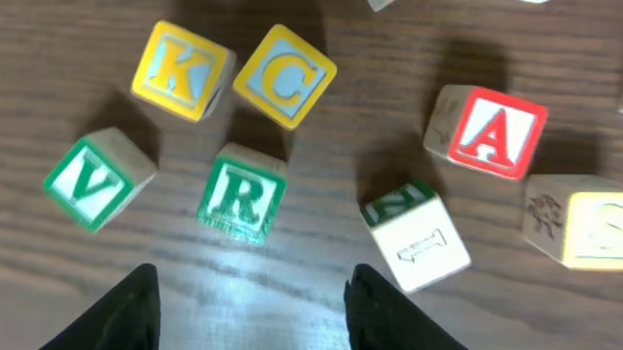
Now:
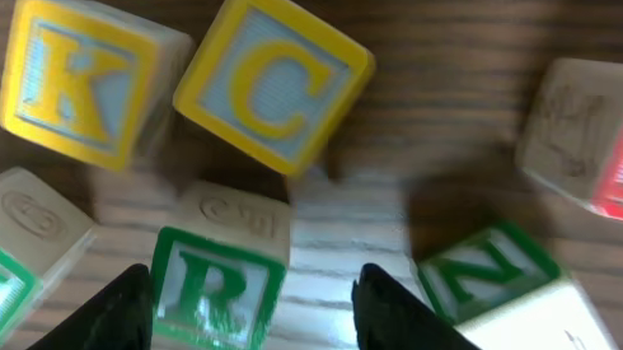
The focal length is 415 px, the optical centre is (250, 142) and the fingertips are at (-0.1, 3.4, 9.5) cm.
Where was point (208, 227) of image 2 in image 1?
[243, 158]
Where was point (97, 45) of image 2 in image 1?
[194, 50]
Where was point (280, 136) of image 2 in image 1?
[287, 105]
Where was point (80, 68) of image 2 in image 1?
[183, 61]
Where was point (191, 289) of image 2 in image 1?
[229, 194]
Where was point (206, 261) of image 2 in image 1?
[241, 176]
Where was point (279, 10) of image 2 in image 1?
[293, 40]
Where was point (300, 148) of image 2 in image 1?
[298, 112]
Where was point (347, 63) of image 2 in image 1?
[325, 70]
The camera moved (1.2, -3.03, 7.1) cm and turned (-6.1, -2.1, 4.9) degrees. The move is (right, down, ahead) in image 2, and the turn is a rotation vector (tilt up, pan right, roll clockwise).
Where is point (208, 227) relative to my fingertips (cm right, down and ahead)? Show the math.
In image 1: (243, 158)
Lens distortion: small
Without the rotation = (243, 158) rotated by (6.1, 2.1, -4.9) degrees = (258, 114)
Disparity in y = 114 - 227 = -113 px
Pixels from centre = 114 - 142 = -28 px
Depth = (focal length * move down - pixels from centre * move ahead) / disparity = (415 * (-3.03) - (-28) * 7.1) / (-113) = (-1257.45 - (-198.8)) / (-113) = -1058.65 / (-113) = 9.4 cm
Right of the camera = (x - centre x) * depth / focal length = (208 - 250) * 9.4 / 415 = -1.0 cm
Down from the camera = (y - centre y) * depth / focal length = (227 - 142) * 9.4 / 415 = 1.9 cm
Offset = (right, down, depth) - fingertips = (-1.0, 1.9, 9.4) - (-0.1, 3.4, 9.5) = (-0.9, -1.5, -0.1) cm
Between the fingers? maybe
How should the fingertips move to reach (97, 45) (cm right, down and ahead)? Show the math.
In image 1: (194, 50)
Lens distortion: small
Without the rotation = (194, 50) rotated by (6.1, 2.1, -4.9) degrees = (198, 8)
Disparity in x = 198 - 97 = 101 px
Pixels from centre = 198 - 250 = -52 px
Depth = (focal length * move right - pixels from centre * move ahead) / disparity = (415 * 1.2 - (-52) * 7.1) / 101 = (498 - (-369.2)) / 101 = 867.2 / 101 = 8.6 cm
Right of the camera = (x - centre x) * depth / focal length = (97 - 250) * 8.6 / 415 = -3.2 cm
Down from the camera = (y - centre y) * depth / focal length = (45 - 142) * 8.6 / 415 = -2.0 cm
Offset = (right, down, depth) - fingertips = (-3.2, -2.0, 8.6) - (-0.1, 3.4, 9.5) = (-3.1, -5.4, -0.9) cm
Between the fingers? no
